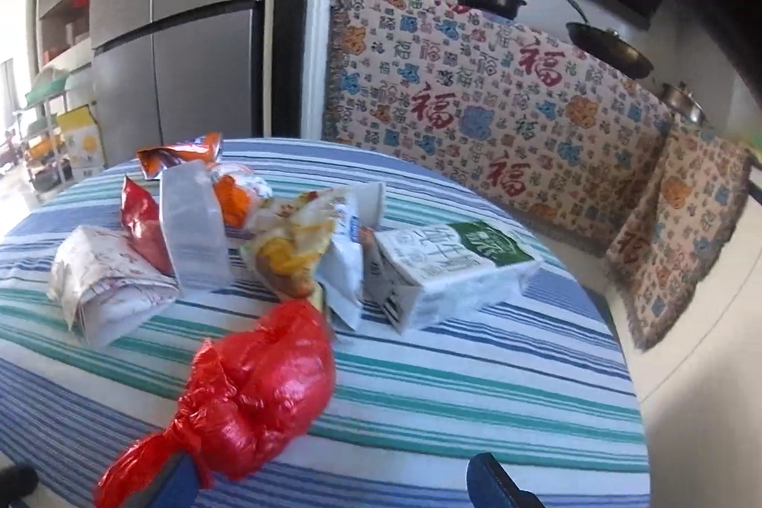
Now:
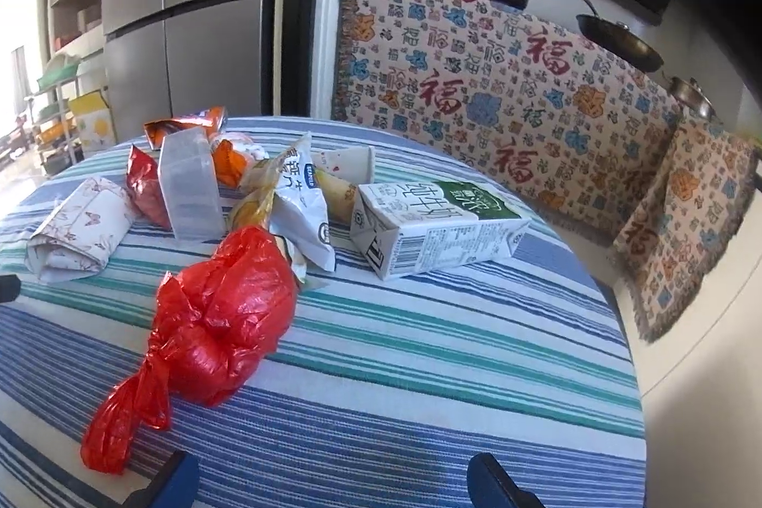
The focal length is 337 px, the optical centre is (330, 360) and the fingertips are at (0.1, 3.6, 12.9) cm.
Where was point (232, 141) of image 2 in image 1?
[233, 174]
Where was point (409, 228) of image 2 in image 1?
[431, 285]
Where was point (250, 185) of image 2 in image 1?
[257, 228]
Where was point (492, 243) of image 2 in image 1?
[505, 286]
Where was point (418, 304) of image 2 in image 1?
[439, 359]
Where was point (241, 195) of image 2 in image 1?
[247, 236]
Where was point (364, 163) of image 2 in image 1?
[374, 201]
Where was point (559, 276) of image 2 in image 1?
[567, 311]
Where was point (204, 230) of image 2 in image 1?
[209, 276]
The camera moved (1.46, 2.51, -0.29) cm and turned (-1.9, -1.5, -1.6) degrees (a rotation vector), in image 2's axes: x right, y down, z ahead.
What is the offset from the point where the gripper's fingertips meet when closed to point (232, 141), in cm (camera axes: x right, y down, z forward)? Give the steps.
Same point in image 1: (233, 174)
Lens distortion: too large to triangulate
Depth by eye ≈ 22.1 cm
Right of the camera ≈ -8.0 cm
Down from the camera ≈ -17.7 cm
From the fingertips = (right, down, depth) − fingertips = (-8.0, -17.7, 22.1) − (0.1, 3.6, 12.9) = (-8.1, -21.3, 9.2) cm
Would the fingertips close on that exact spot? no
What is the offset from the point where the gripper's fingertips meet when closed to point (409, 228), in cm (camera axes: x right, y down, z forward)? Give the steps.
Same point in image 1: (431, 285)
Lens distortion: too large to triangulate
Depth by eye ≈ 15.0 cm
Right of the camera ≈ 3.8 cm
Down from the camera ≈ -6.4 cm
From the fingertips = (right, down, depth) − fingertips = (3.8, -6.4, 15.0) − (0.1, 3.6, 12.9) = (3.7, -10.0, 2.1) cm
Would the fingertips close on that exact spot? no
